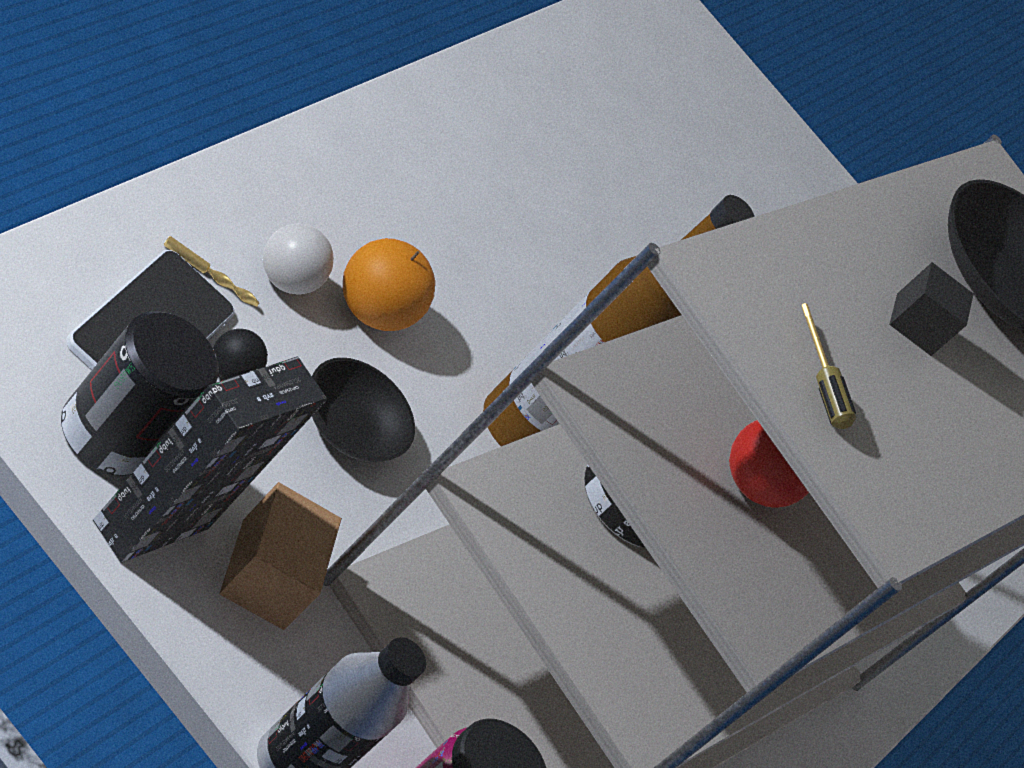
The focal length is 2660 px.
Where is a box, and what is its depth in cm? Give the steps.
Position in the image: (281, 556)
Opposite edges: (250, 611), (312, 501)
Apparent span = √((312 − 250)² + (611 − 501)²) = 126 px
Real span ≈ 9.3 cm
Depth = focal length × real span / apparent span = 2660 × 9.3 / 126 = 196.3 cm
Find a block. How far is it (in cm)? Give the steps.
Position in the image: (931, 309)
Opposite edges: (909, 338), (954, 279)
Apparent span = √((954 − 909)² + (338 − 279)²) = 74 px
Real span ≈ 5.2 cm
Depth = focal length × real span / apparent span = 2660 × 5.2 / 74 = 186.9 cm
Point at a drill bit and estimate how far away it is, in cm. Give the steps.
Position in the image: (205, 268)
Opposite edges: (167, 240), (257, 304)
Apparent span = √((257 − 167)² + (304 − 240)²) = 110 px
Real span ≈ 8.7 cm
Depth = focal length × real span / apparent span = 2660 × 8.7 / 110 = 210.4 cm
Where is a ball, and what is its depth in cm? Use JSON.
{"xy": [239, 352], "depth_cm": 201.9}
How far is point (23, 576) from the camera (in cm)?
302.4
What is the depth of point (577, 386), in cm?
182.0
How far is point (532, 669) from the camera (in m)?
2.04
